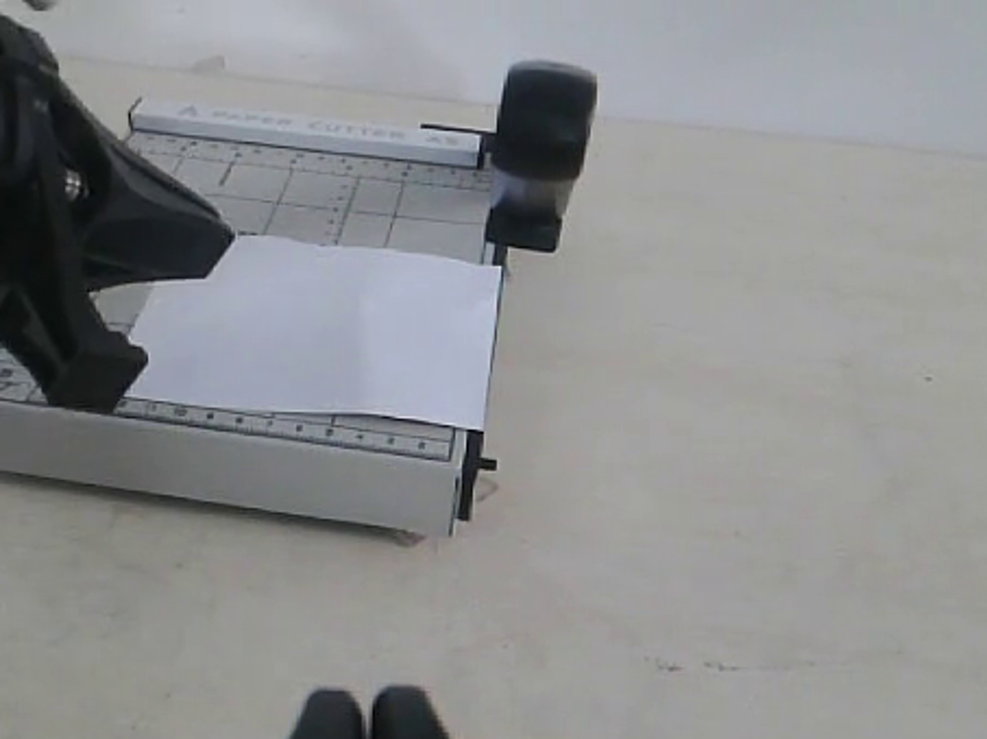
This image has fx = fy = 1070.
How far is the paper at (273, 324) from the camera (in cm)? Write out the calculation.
Real span ≈ 12.8 cm
Opposite edges: (144, 313), (493, 345)
Span in the image = sqrt((493 - 144)^2 + (345 - 313)^2) = 350 px
Distance = focal length * real span / span in the image = 1070 * 12.8 / 350 = 39.1 cm
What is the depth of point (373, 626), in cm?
33.9
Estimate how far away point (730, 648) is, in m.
0.338
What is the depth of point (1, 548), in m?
0.359
